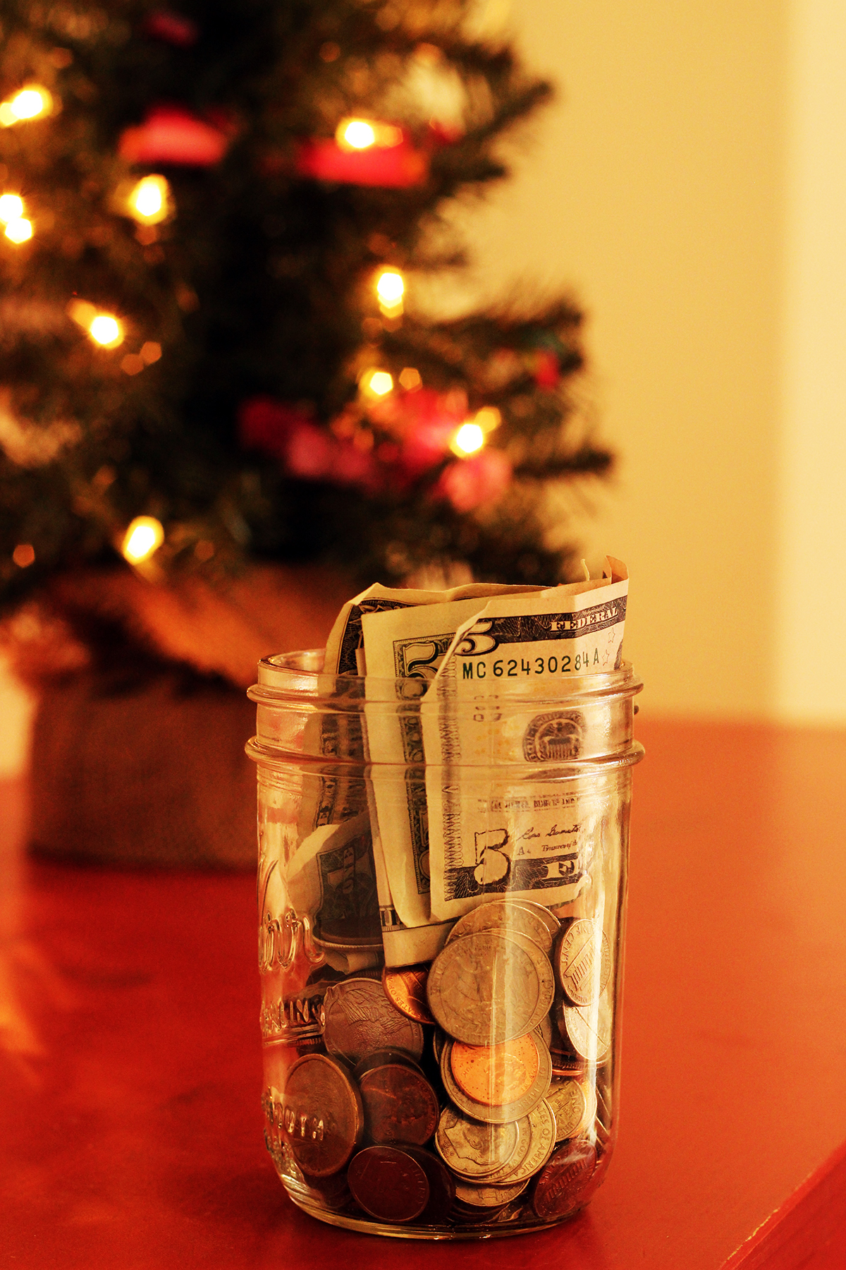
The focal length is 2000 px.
The camera is separated from the pile of coin by 0.401 meters.
The estimated depth of the jar filled with money from the camera is 0.399 meters.
Of the two, the tree base wrapped in burlap at pixel (x=144, y=771) and the folded paper bill at pixel (x=460, y=736), the one nearest the camera is the folded paper bill.
